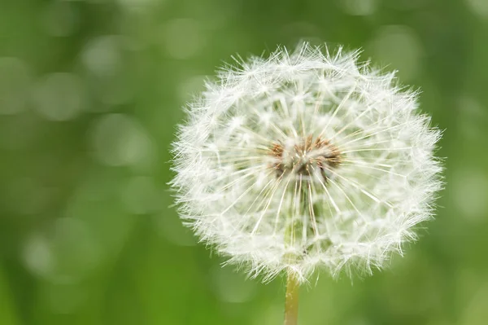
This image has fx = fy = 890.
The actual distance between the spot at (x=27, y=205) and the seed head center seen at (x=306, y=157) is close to 80 mm.
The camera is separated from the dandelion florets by 158 mm.
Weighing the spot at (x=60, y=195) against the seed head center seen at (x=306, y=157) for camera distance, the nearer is the seed head center seen at (x=306, y=157).
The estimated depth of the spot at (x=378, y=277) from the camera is 201 mm.
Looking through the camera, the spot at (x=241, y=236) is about 160 mm away.
